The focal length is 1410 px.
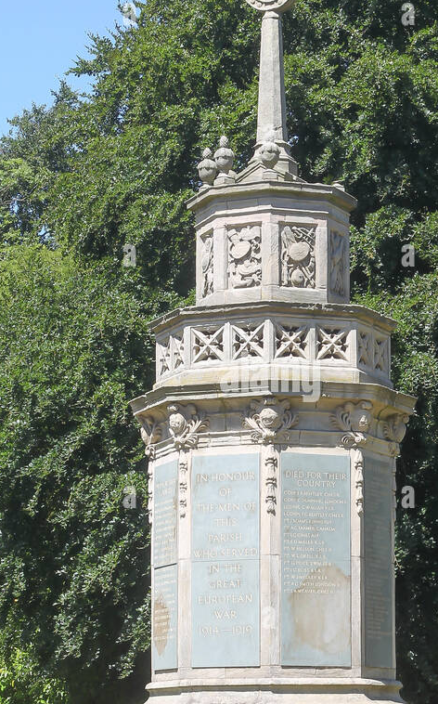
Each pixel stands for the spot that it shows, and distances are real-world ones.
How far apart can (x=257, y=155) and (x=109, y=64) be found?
17.5 metres

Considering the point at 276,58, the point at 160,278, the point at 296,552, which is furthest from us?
the point at 160,278

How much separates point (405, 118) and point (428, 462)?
684 cm

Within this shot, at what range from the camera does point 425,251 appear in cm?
2650

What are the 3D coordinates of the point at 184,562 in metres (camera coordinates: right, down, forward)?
(-0.40, 2.38, 15.92)

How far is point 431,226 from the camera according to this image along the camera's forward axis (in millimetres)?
26535

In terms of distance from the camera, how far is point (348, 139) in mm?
27456

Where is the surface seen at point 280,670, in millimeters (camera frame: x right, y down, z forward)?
(668, 3451, 15172)

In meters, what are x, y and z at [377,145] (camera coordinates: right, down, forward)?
(3.06, -3.99, 27.40)

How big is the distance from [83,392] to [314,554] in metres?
12.0

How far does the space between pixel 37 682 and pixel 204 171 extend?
14811mm

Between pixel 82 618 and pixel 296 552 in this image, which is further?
pixel 82 618

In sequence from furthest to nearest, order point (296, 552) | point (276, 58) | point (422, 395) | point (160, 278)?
1. point (160, 278)
2. point (422, 395)
3. point (276, 58)
4. point (296, 552)

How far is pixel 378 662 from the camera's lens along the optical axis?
1596 centimetres

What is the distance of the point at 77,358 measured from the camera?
27.1 meters

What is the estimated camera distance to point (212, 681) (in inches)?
606

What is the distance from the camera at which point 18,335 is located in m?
28.9

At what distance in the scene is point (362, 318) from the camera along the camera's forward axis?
16.5 meters

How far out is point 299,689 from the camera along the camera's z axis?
594 inches

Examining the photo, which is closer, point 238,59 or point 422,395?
point 422,395

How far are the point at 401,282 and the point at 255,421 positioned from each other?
483 inches

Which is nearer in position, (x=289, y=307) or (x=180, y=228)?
(x=289, y=307)

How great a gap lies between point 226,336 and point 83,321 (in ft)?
38.6
